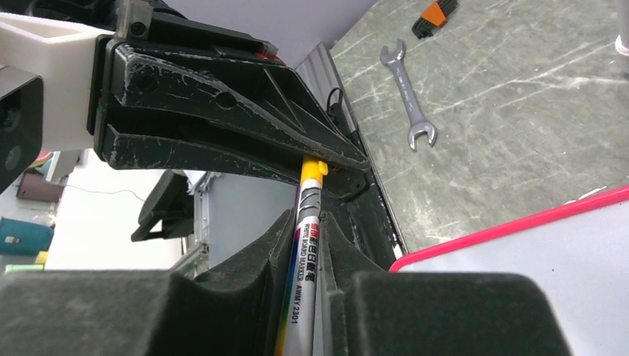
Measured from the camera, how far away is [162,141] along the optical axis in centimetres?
15.0

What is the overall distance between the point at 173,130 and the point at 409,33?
50.2cm

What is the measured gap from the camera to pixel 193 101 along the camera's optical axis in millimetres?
142

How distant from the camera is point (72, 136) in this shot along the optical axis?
0.148 meters

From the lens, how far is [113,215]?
2.495 meters

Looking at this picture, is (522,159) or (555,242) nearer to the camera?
(555,242)

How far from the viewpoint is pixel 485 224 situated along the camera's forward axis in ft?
1.222

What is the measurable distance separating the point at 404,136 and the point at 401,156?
1.22 inches

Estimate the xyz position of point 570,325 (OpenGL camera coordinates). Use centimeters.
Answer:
(14.9, -8.9, -18.9)

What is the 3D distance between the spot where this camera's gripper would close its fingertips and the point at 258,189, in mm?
604

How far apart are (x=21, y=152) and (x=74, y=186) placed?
9.990ft

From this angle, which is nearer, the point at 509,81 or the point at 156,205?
the point at 509,81

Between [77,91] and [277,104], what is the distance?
90 millimetres

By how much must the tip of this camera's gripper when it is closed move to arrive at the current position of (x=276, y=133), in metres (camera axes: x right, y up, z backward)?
(-0.016, 0.040, -0.009)

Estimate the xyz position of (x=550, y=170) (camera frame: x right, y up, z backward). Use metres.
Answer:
(0.247, 0.007, -0.341)

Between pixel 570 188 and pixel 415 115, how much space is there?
0.220 m

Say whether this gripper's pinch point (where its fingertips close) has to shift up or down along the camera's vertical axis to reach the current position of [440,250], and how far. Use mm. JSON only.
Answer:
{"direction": "down", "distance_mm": 32}

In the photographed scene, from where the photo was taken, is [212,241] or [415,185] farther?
[212,241]

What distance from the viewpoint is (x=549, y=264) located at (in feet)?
0.615

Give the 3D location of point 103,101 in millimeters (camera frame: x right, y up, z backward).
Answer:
(-95, 33, -140)

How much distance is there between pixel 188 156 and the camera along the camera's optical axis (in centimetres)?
16.0

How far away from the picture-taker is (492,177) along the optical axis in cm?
38.2

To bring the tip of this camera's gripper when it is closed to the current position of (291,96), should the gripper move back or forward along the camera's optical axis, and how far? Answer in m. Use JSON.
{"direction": "forward", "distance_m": 0.043}

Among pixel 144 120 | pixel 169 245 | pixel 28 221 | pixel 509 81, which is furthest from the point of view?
pixel 28 221

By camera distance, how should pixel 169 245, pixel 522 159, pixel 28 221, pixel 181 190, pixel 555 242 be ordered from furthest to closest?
pixel 28 221 → pixel 169 245 → pixel 181 190 → pixel 522 159 → pixel 555 242

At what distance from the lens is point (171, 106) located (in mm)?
139

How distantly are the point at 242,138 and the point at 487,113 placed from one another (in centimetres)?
35.4
